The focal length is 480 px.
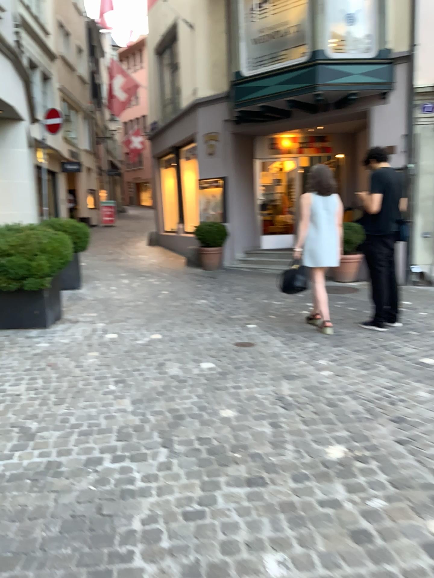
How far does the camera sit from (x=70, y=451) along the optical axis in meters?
2.60

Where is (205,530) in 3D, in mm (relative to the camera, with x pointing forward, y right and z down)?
(1939, -41, 993)

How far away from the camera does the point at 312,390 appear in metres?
3.44

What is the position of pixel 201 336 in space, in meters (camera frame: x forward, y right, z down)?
(4.90, -0.15, 0.54)

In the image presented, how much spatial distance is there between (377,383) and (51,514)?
7.92 feet

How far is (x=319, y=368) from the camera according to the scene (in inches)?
155

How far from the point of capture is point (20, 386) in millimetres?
3529

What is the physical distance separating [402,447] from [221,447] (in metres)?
0.97

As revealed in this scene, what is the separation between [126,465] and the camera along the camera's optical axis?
8.05 ft

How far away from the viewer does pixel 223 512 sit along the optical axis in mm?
2055

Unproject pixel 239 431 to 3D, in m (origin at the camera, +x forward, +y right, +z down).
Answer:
(2.82, 0.14, 0.87)

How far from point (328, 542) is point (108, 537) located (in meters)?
0.86

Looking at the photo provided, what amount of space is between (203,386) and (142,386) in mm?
446

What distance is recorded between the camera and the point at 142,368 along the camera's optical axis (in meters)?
3.94

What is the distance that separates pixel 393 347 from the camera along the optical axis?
4.49 m

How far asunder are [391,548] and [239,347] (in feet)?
9.04

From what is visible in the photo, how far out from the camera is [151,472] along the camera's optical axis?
2385 millimetres
